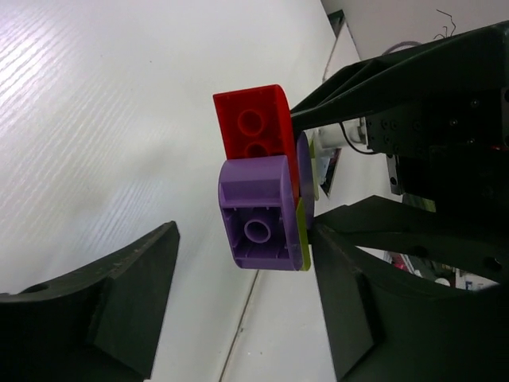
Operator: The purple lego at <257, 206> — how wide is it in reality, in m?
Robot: ~0.035 meters
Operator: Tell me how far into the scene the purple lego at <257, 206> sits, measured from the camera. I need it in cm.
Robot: ~14.3 centimeters
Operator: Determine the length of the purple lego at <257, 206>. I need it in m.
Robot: ~0.056 meters
